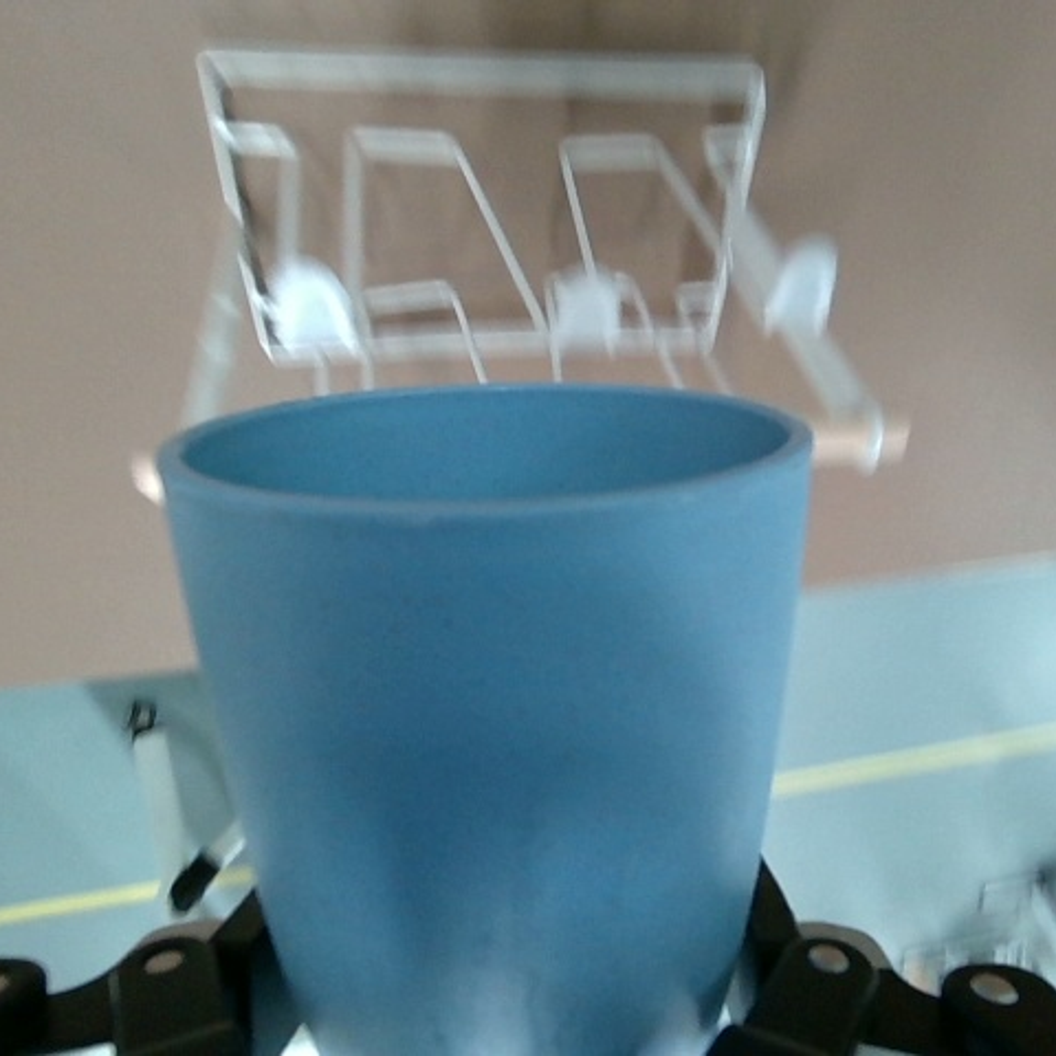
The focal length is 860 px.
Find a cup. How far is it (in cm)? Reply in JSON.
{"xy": [489, 705], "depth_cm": 9.0}
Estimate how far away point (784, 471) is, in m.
0.09
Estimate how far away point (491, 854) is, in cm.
9.7
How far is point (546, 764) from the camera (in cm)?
9.4
